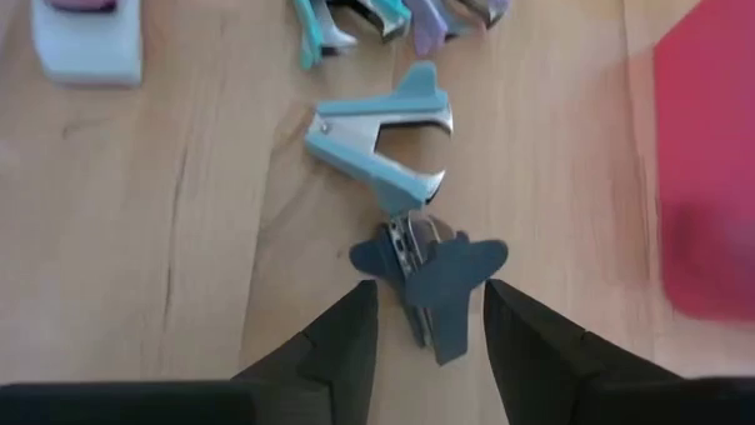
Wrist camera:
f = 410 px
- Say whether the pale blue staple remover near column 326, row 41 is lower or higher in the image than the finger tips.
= higher
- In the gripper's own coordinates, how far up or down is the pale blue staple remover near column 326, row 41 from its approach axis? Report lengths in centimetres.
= 6.8 up
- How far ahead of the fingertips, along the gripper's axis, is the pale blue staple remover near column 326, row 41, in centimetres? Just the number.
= 7.0
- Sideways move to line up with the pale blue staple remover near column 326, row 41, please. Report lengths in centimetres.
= 3.7 left
